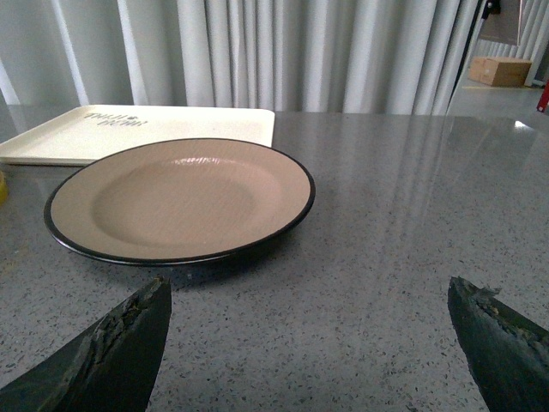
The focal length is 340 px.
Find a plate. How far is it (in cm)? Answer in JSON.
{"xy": [190, 201], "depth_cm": 33.6}
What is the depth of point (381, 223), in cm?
34.5
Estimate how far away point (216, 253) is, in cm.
22.2
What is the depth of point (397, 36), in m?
0.680
